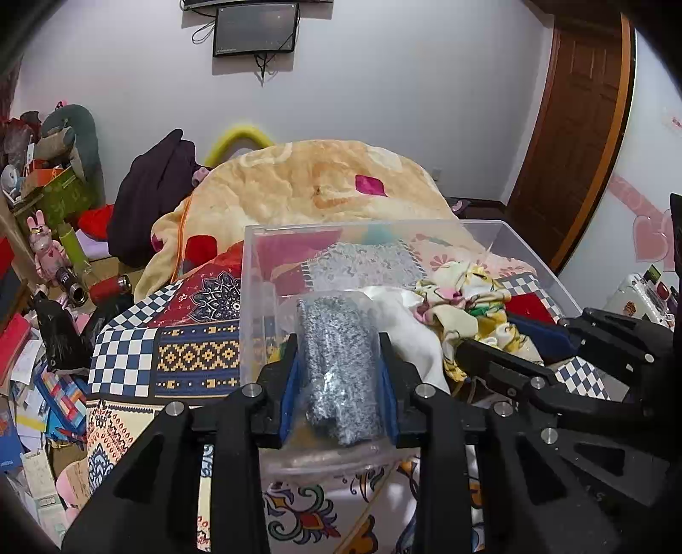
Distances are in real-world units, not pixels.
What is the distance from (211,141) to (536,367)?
153.0 cm

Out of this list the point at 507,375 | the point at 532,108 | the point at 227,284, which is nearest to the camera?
the point at 507,375

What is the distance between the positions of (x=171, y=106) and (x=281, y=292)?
1.402 m

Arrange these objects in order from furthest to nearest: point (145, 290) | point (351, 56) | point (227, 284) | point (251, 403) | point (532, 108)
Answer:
point (532, 108), point (351, 56), point (145, 290), point (227, 284), point (251, 403)

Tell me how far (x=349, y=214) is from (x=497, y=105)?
71.06 inches

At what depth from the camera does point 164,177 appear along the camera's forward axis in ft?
1.840

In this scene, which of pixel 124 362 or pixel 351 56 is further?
pixel 351 56

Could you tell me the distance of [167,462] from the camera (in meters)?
0.041

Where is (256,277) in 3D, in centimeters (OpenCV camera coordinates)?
(-5.8, 0.2, 17.3)

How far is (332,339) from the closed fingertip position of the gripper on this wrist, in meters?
0.026

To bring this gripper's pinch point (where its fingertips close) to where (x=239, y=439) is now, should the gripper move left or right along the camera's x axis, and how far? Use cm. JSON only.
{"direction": "left", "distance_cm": 2.6}

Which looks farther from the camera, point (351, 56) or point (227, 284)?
point (351, 56)

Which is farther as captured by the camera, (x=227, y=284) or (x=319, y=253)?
(x=227, y=284)

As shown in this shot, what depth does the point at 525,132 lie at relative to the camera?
154.9 cm

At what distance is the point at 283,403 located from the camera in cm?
7.4

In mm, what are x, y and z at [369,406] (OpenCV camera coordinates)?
(11, 51, 91)

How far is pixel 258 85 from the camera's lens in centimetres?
102.7

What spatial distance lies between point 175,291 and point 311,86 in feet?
4.225

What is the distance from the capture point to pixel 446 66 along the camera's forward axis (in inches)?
44.61

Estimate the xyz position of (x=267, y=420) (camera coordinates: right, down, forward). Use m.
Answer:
(-0.022, 0.043, 0.066)

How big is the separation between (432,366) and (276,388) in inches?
2.61

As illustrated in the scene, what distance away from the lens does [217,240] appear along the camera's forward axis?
486mm

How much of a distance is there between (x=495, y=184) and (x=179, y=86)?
2402mm

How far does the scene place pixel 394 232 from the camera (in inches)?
8.66

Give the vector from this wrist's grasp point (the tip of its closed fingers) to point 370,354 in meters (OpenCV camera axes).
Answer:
(0.012, -0.002, -0.025)

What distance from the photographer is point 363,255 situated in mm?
227

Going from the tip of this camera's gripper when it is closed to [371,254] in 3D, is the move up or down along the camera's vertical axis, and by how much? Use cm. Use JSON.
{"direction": "up", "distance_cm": 5.3}
